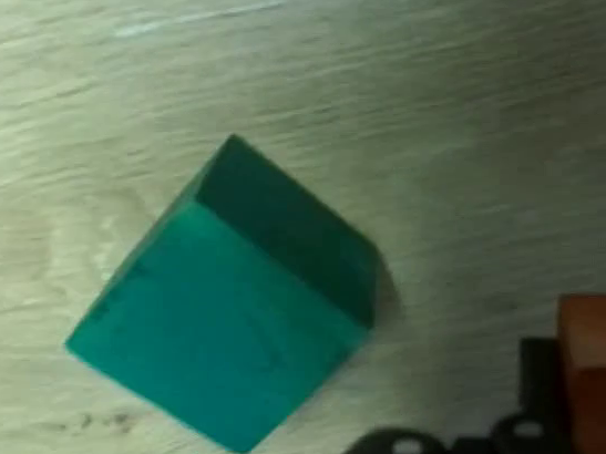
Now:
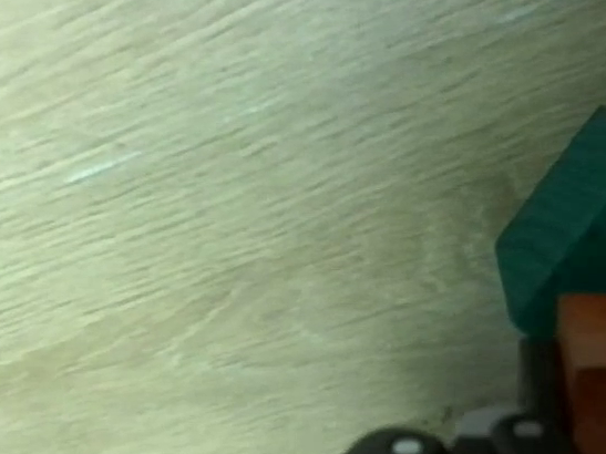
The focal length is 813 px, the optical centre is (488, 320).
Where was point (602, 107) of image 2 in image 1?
[234, 136]
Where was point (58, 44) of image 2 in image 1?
out of view
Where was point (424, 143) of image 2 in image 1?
[44, 146]
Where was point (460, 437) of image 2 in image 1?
on the gripper
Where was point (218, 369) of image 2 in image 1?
out of view
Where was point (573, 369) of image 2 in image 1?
on the gripper
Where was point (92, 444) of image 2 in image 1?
out of view
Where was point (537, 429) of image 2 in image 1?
on the gripper
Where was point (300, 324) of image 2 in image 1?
out of view
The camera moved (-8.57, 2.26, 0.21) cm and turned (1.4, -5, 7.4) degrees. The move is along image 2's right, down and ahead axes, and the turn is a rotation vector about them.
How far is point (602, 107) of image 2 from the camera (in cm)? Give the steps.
Match in image 1: (234, 136)
Lens distortion: small
Without the rotation = (234, 136) rotated by (-1.4, 5, -7.4) degrees = (291, 190)
Disparity in x = 291 - 602 = -311 px
Pixels from centre = 291 - 488 = -197 px
Depth = (focal length · move right - pixels from centre · move ahead) / disparity = (813 · (-8.57) - (-197) · 0.21) / (-311) = (-6967.41 - (-41.37)) / (-311) = -6926.04 / (-311) = 22.3 cm
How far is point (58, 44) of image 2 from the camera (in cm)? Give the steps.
Match in image 1: out of view, so can't triangulate
Depth ≈ 20.6 cm
